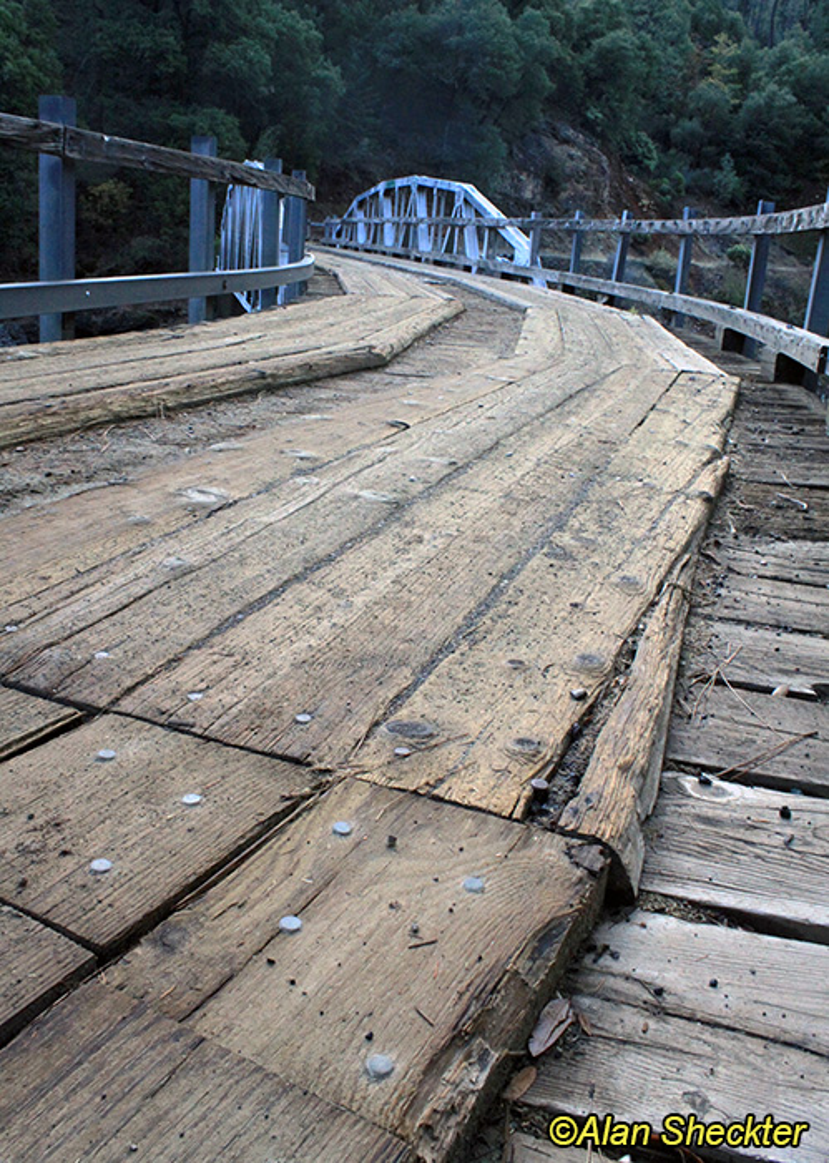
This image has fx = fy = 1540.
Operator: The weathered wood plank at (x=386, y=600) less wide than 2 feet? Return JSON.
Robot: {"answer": true}
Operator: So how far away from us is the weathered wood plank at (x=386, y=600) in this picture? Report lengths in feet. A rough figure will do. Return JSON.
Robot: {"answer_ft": 12}
